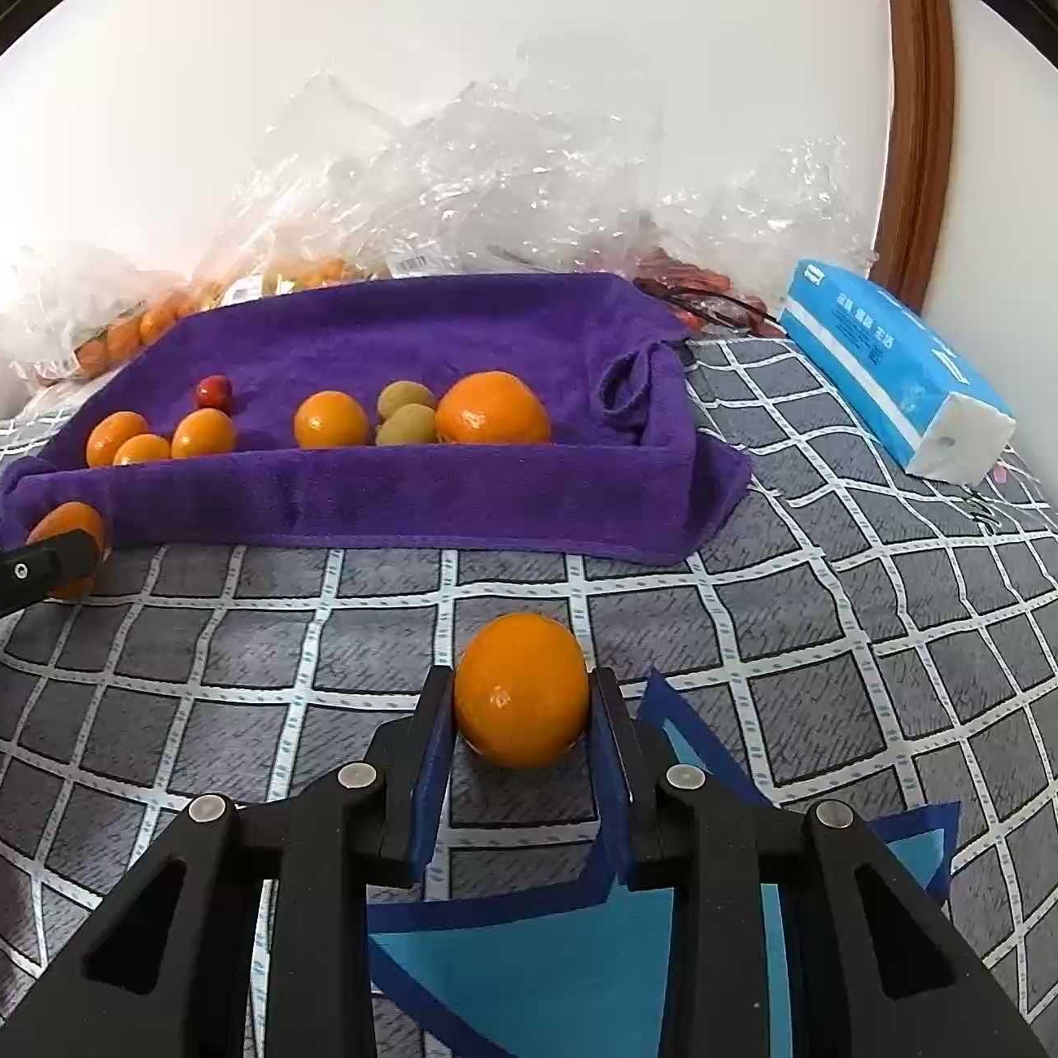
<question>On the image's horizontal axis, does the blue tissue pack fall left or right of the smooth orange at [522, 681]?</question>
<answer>right</answer>
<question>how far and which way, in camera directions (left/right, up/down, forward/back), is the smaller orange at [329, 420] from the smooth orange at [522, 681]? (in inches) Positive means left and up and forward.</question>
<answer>(+3.0, +3.2, +3.3)</answer>
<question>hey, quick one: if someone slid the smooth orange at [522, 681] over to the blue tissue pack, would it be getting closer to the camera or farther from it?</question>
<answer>farther</answer>
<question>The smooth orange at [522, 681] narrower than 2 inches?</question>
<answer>yes</answer>
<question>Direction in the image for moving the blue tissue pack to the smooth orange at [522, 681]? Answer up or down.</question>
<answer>down</answer>
